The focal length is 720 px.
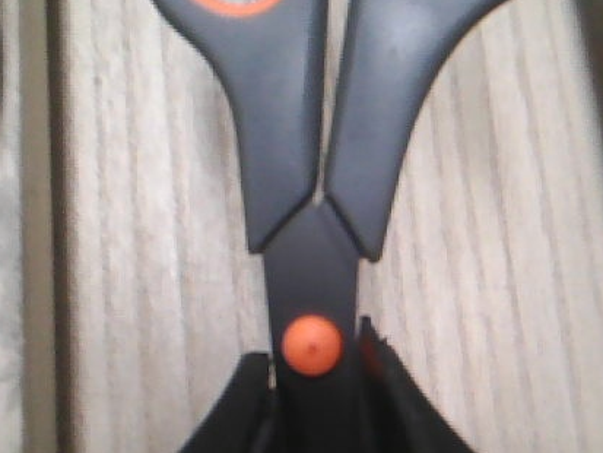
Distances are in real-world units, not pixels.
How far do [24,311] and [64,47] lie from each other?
8.0 centimetres

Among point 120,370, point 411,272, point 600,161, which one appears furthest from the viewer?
point 600,161

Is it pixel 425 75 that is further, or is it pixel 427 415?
pixel 425 75

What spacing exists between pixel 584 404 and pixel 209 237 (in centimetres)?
11.4

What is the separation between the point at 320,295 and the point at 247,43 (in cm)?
4.2

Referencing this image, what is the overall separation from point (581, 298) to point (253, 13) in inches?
5.56

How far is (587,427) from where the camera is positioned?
201 mm

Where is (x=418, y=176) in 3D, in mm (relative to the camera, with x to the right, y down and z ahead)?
(33, -14, 203)

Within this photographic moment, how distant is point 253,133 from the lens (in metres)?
0.11

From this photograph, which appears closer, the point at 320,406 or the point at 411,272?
the point at 320,406

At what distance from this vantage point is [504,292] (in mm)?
203

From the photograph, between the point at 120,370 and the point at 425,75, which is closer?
the point at 425,75

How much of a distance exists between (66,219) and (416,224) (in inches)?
3.65

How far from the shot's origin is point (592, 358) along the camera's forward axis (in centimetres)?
20.5

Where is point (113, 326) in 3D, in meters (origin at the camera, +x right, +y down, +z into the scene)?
(-0.045, 0.024, 0.175)

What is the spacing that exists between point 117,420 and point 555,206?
135 mm

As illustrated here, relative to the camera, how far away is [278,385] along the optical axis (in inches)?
4.29

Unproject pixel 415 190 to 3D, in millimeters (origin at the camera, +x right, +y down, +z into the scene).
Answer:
(32, -10, 202)

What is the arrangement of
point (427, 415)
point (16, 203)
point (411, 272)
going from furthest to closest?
point (411, 272)
point (16, 203)
point (427, 415)

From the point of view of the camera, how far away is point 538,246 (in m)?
0.21

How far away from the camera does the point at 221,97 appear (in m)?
0.19

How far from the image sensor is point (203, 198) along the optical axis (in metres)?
0.19

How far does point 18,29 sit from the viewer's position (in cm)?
14.0
